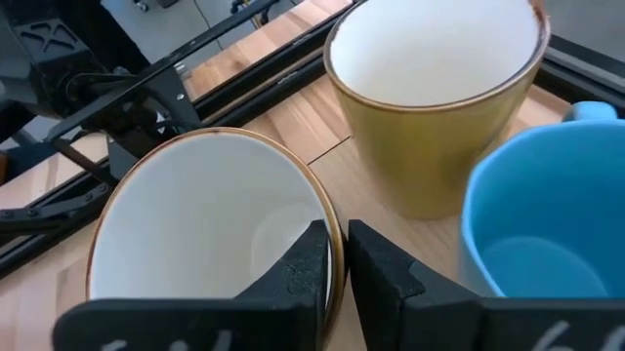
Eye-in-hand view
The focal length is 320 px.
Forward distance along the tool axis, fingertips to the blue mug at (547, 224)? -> About 0.056 meters
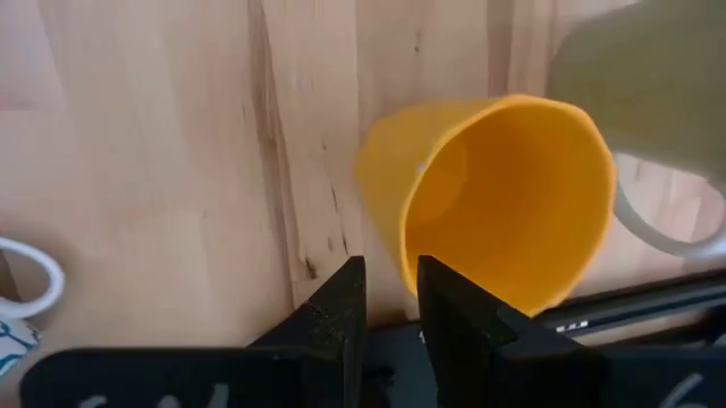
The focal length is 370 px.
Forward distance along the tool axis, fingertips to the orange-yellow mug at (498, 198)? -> About 0.090 meters
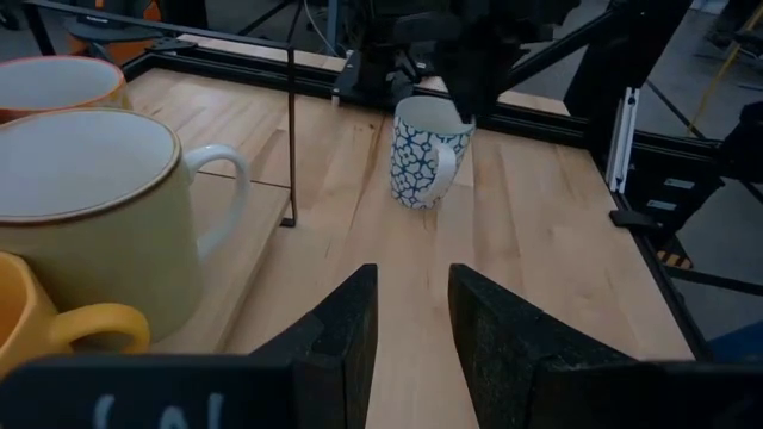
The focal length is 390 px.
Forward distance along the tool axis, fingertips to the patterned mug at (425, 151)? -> About 0.294 meters
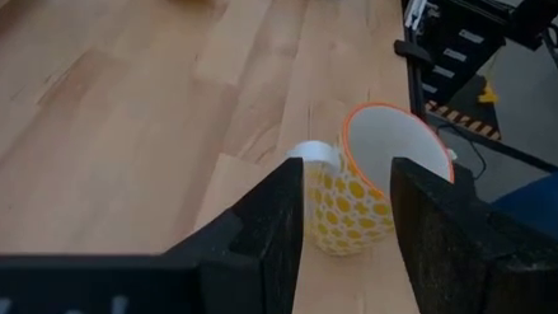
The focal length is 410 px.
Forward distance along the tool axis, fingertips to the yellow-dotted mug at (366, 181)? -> About 0.127 meters
